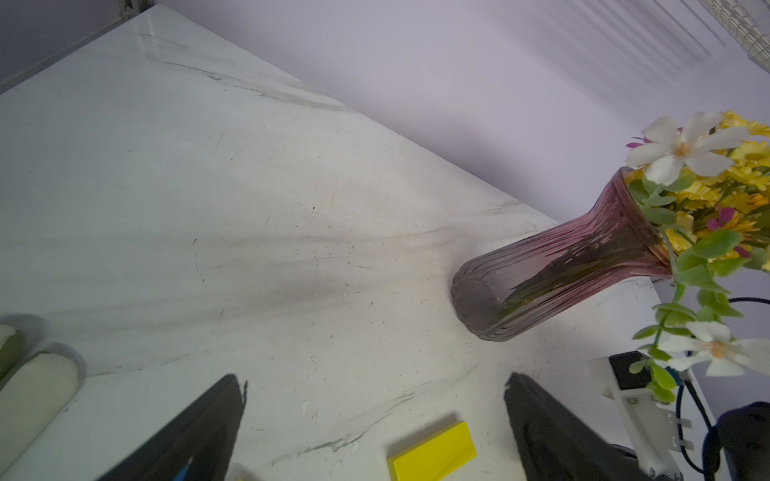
Moving straight along its axis, the tool tip reaches the level of the yellow block at pixel [429, 461] after 0.077 meters.
In the photo, the yellow block at pixel [429, 461] is found to the right of the gripper.
